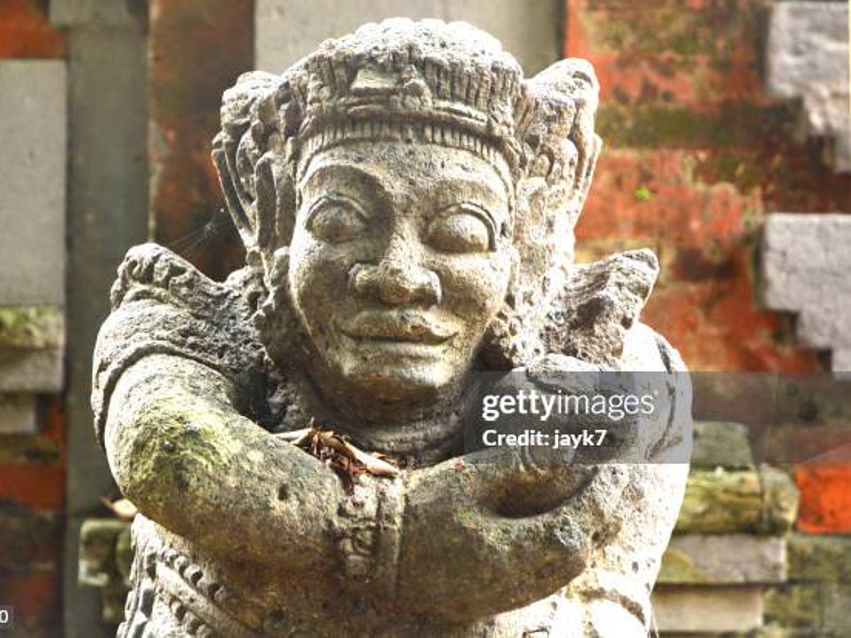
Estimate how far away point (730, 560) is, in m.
4.09
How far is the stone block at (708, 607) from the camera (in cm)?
412.5
